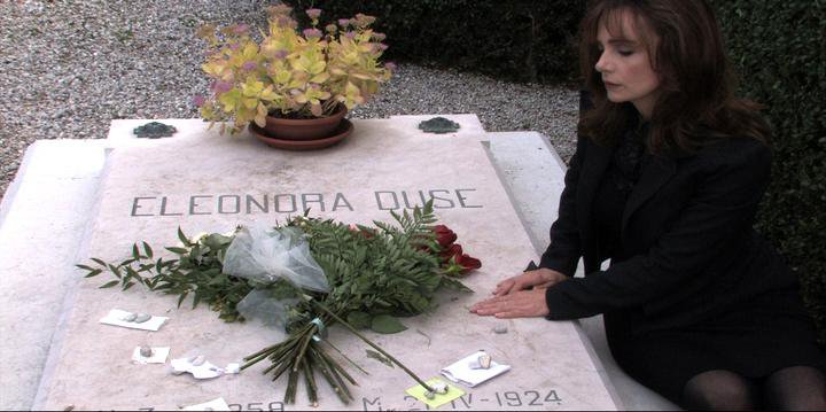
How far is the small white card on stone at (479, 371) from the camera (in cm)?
308.2
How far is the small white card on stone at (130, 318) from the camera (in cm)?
331.2
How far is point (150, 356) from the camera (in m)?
3.107
